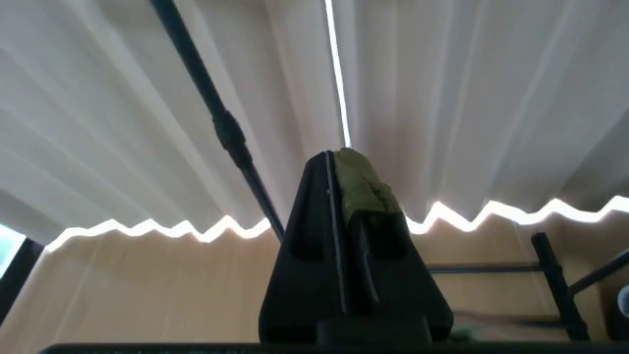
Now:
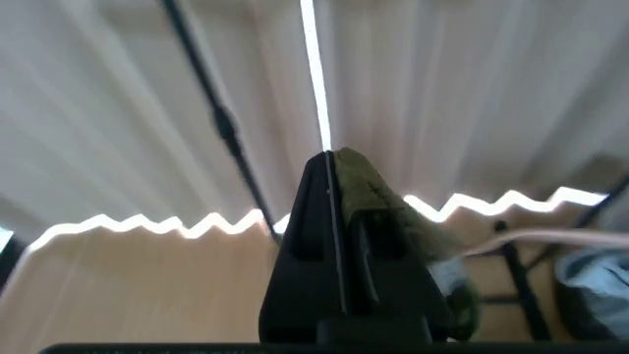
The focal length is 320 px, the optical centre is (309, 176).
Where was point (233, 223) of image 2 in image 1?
[247, 227]
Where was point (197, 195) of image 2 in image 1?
[210, 196]
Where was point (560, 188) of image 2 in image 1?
[615, 197]
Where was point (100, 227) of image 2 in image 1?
[115, 230]
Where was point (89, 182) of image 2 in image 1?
[100, 186]
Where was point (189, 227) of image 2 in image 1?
[202, 232]
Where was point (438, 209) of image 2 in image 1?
[472, 219]
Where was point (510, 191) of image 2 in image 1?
[553, 199]
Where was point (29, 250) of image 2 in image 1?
[46, 251]
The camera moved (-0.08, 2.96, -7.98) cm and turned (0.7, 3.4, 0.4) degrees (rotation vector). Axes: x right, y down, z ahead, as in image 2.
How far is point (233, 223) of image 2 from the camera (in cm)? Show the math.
Match in image 1: (247, 227)
Lens distortion: small
With the camera's turn undone = (247, 227) rotated by (-0.7, -3.4, -0.4) degrees = (227, 232)
Parallax in y = 232 - 223 = 9 px, too small to triangulate
Depth ~ 137.1 cm
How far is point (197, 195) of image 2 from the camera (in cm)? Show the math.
Match in image 1: (210, 196)
Lens distortion: small
With the camera's turn undone = (210, 196) rotated by (-0.7, -3.4, -0.4) degrees = (189, 201)
Parallax in x = 189 - 197 = -8 px, too small to triangulate
Depth ~ 120.2 cm
